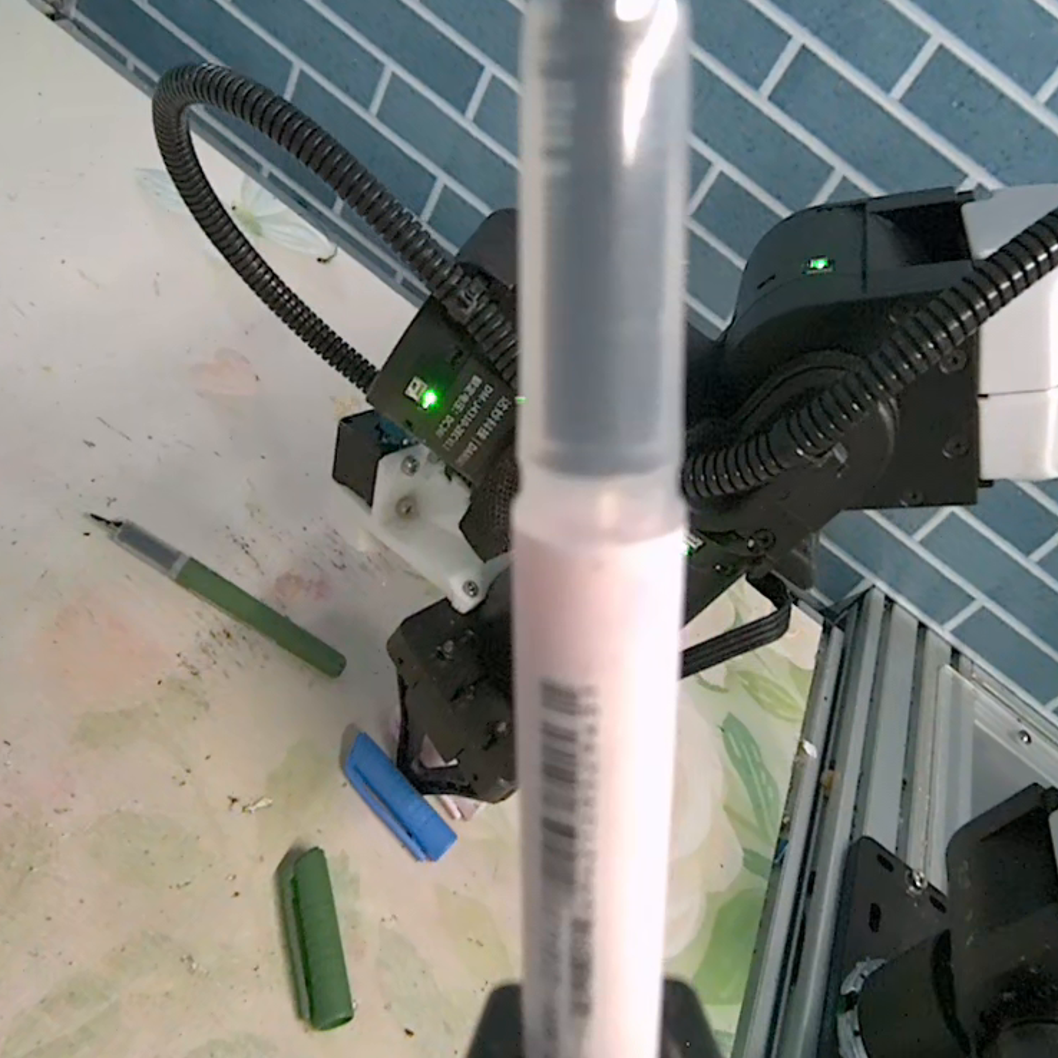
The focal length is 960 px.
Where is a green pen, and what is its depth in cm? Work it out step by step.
Position in the image: (138, 539)
Opposite edges: (99, 515), (342, 670)
Size in pixels = √((342 - 99)² + (670 - 515)²) = 288 px
True size ≈ 12.2 cm
Distance from the camera = focal length × true size / size in pixels = 960 × 12.2 / 288 = 40.7 cm
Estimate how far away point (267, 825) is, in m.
0.375
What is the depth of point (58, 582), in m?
0.394
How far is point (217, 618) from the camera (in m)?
0.419
